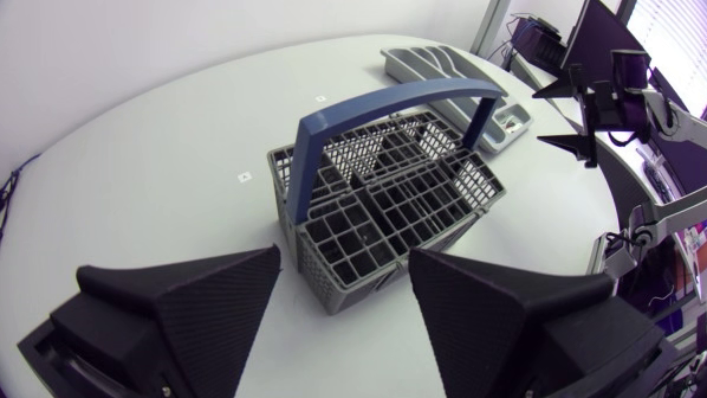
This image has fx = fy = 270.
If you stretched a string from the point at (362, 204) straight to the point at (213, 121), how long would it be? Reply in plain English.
They're about 0.355 m apart.
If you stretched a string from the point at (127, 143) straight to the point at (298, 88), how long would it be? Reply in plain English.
They're about 0.368 m apart.
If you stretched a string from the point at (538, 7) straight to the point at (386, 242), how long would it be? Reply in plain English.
They're about 2.157 m apart.
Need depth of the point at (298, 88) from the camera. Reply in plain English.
The depth is 0.513 m.
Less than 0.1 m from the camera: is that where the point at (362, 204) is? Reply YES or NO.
NO
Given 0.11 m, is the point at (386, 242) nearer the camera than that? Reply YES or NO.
NO
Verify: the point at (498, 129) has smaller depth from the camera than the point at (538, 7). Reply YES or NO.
YES
